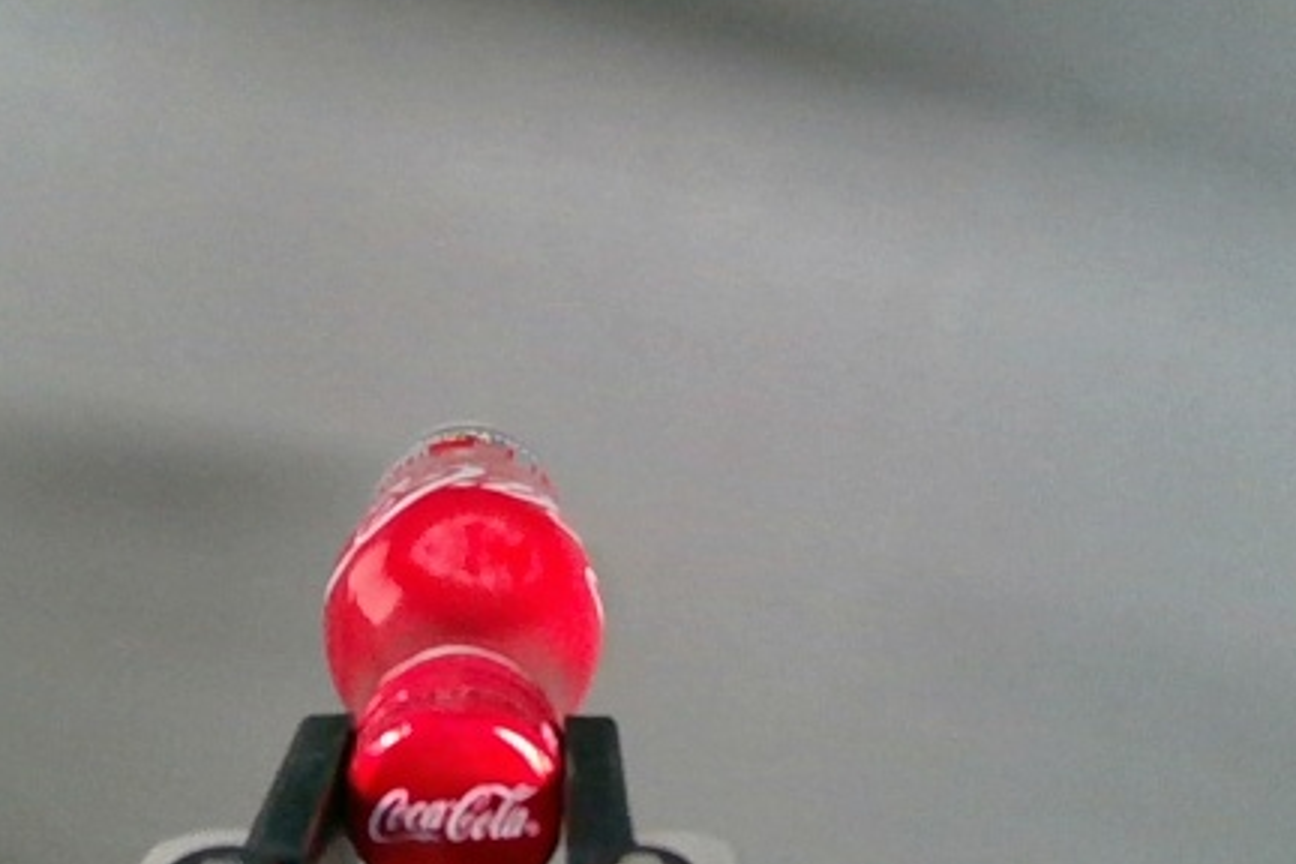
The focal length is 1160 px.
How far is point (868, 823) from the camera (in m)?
0.704
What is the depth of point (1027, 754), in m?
0.701
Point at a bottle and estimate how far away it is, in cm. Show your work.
Pixel: (463, 601)
Opposite edges: (331, 667), (595, 667)
Size in pixels = 595 - 331 = 264 px
Real size ≈ 4.3 cm
Depth = focal length * real size / size in pixels = 1160 * 4.3 / 264 = 18.9 cm
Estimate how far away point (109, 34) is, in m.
0.613
